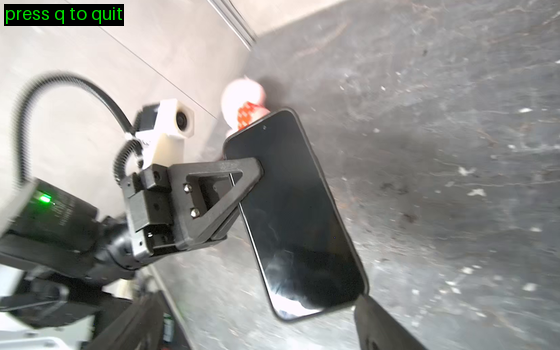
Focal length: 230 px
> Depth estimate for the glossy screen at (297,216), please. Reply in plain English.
Around 17.9 centimeters.
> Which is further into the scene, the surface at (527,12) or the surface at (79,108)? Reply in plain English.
The more distant is the surface at (79,108).
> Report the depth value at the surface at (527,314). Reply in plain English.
19.9 centimeters from the camera.
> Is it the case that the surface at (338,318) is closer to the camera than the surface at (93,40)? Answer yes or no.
Yes.
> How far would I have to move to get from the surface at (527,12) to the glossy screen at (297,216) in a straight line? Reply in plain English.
Somewhere around 35.3 centimeters.
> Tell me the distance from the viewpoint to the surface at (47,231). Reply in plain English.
It's roughly 16.7 centimeters from the lens.
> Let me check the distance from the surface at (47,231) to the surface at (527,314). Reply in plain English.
Just about 38.7 centimeters.
